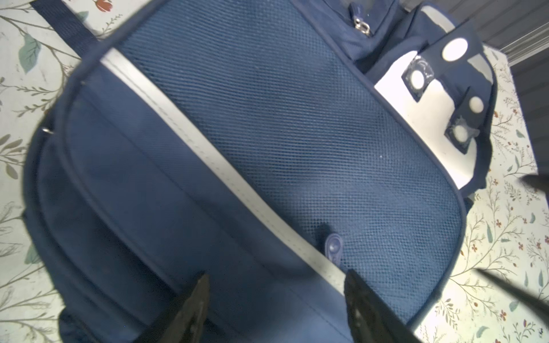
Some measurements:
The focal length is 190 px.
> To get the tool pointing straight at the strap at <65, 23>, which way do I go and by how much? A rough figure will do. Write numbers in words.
Left nine inches, then up five inches.
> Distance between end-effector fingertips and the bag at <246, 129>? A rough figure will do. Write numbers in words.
Three inches.
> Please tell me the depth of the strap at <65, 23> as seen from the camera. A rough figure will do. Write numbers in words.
Eight inches.
